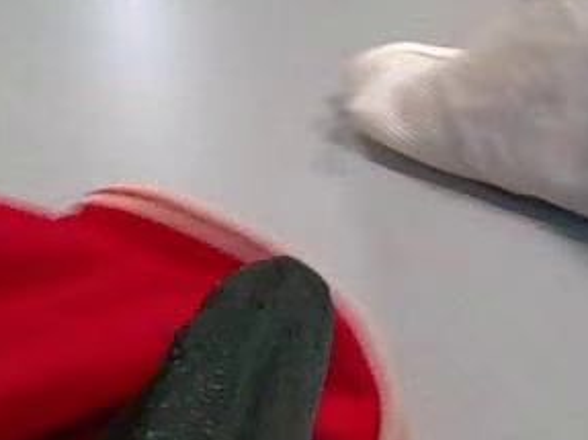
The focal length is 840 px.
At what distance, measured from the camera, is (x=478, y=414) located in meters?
0.250

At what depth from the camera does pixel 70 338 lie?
7.95 inches

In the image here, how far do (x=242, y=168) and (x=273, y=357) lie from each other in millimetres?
300

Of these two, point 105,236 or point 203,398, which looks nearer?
point 203,398

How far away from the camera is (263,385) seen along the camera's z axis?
71mm

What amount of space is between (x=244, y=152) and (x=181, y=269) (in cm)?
15.1

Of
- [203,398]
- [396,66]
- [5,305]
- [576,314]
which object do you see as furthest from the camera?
[396,66]

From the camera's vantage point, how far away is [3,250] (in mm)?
223

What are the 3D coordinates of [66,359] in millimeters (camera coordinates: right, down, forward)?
(-49, 31, 195)

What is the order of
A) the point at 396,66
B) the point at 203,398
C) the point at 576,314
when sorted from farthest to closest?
1. the point at 396,66
2. the point at 576,314
3. the point at 203,398

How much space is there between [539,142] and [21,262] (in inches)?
8.34

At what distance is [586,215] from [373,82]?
5.32 inches

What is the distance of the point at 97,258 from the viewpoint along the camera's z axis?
23.3cm

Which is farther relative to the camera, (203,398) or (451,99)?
(451,99)

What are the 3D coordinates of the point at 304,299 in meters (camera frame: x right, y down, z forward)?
(0.001, 0.008, 0.089)

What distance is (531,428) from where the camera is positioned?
24.4cm

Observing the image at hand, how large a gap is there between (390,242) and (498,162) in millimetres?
66

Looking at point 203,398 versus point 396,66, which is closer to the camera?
point 203,398

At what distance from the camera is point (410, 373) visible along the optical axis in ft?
0.872

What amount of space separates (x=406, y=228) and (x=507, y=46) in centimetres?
9.2

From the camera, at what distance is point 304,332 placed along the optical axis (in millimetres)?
85

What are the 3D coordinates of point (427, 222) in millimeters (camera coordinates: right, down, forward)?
(54, 1, 336)

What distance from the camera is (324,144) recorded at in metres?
0.390
